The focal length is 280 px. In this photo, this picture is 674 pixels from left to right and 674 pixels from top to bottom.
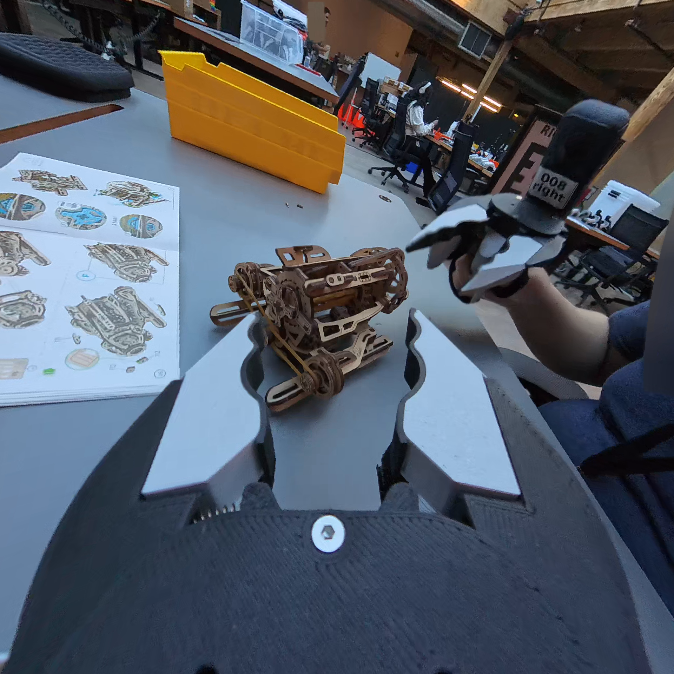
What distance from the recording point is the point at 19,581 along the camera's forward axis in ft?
0.344

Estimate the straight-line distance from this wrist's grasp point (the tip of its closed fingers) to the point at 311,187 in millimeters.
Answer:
461

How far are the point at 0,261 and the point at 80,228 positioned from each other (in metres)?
0.071

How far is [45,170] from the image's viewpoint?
28.2cm

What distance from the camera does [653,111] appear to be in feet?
11.539

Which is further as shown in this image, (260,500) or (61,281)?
(61,281)

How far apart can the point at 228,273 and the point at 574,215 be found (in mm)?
3098

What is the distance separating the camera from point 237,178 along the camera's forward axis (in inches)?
17.52

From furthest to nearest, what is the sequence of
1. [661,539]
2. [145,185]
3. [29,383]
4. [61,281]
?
[145,185] > [661,539] > [61,281] > [29,383]

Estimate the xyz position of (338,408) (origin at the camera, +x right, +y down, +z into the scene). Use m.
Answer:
(0.001, 0.053, 0.211)

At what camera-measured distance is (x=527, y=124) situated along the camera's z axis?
2.432ft

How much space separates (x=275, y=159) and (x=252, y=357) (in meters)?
0.507

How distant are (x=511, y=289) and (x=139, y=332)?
13.47 inches

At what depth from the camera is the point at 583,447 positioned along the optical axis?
287mm

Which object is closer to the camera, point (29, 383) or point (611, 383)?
point (29, 383)

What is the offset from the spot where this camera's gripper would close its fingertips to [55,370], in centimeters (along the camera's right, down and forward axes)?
(-15.5, 3.3, 0.3)

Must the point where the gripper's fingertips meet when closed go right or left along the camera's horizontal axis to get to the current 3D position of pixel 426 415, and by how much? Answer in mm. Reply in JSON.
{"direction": "right", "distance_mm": 25}

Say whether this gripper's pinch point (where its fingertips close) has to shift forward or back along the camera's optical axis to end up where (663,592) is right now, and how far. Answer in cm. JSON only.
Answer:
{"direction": "forward", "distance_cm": 4.9}

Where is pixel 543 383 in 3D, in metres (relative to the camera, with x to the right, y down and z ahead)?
(0.377, 0.085, 0.517)

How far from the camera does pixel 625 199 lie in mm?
3220

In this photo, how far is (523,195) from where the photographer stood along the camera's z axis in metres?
0.844

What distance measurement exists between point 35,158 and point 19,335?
0.259 meters

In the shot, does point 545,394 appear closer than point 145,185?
No

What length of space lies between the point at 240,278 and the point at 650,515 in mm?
370

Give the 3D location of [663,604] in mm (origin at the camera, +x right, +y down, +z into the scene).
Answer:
(224, 183, 194)

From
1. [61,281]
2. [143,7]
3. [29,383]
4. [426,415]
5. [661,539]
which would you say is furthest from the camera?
[143,7]

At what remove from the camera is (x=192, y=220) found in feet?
1.037
